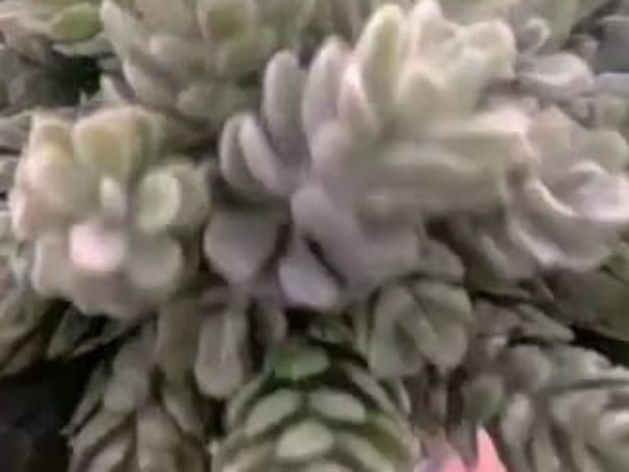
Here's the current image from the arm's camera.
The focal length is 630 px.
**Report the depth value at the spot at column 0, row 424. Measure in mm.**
60 millimetres

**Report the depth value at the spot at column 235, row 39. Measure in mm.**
74 millimetres

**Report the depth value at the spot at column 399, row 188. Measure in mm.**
72 millimetres

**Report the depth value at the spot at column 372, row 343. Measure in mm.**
76 millimetres

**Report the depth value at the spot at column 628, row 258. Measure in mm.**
85 millimetres

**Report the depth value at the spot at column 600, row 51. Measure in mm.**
97 millimetres

